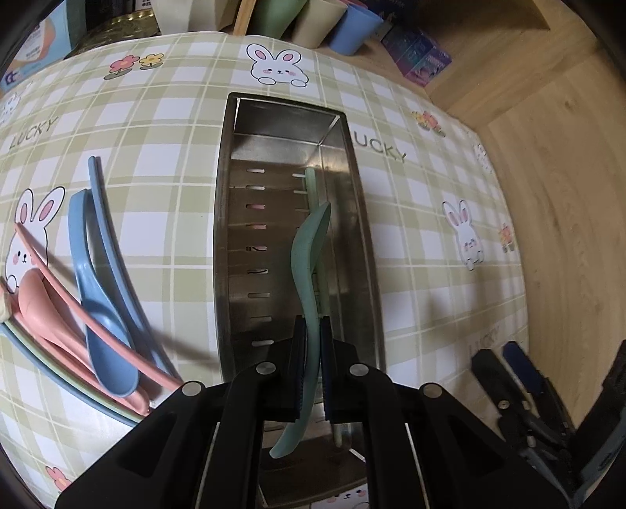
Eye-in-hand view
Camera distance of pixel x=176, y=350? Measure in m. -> 0.127
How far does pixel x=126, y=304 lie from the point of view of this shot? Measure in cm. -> 11.8
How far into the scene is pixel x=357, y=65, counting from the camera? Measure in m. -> 0.326
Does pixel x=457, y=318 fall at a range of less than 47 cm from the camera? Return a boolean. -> True
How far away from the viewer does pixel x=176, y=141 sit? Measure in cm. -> 15.6
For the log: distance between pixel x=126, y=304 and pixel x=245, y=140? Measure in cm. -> 15.5
